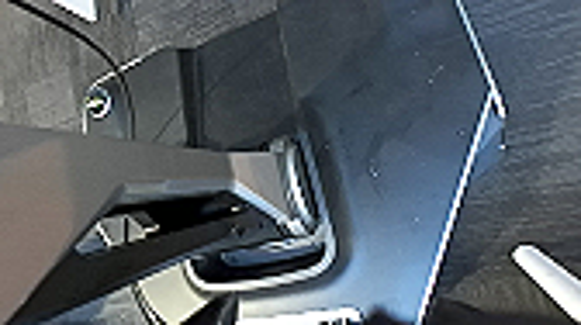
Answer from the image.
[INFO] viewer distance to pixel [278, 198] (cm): 31.0
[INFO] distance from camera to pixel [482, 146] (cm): 35.8
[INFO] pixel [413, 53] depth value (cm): 39.0
